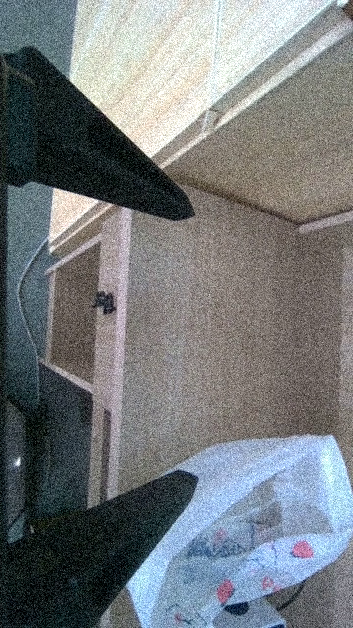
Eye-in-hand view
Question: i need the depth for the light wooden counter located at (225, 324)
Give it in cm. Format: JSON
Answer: {"result_cm": 49.1}

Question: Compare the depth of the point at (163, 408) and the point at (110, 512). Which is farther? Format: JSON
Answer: {"result": "point at (163, 408)"}

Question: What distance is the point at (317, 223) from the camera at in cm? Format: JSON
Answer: {"result_cm": 55.4}

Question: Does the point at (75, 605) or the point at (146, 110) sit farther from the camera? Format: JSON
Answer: {"result": "point at (146, 110)"}

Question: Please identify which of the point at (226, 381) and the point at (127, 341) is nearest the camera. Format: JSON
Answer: {"result": "point at (127, 341)"}

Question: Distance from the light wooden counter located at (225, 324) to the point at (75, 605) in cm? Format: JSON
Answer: {"result_cm": 43.2}

